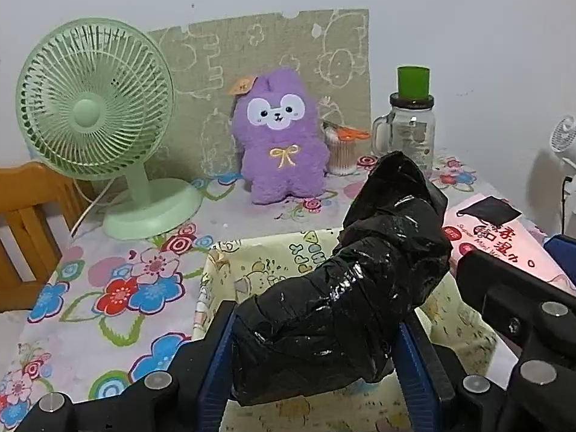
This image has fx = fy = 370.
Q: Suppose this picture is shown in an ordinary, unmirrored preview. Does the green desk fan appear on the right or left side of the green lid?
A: left
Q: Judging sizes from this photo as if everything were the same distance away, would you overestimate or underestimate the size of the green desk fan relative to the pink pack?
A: underestimate
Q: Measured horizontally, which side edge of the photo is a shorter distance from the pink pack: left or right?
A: right
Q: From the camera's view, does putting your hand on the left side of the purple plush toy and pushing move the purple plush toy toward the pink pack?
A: yes
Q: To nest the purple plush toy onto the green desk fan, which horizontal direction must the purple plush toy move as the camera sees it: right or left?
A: left
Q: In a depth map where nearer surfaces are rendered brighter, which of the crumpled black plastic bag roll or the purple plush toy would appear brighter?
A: the crumpled black plastic bag roll
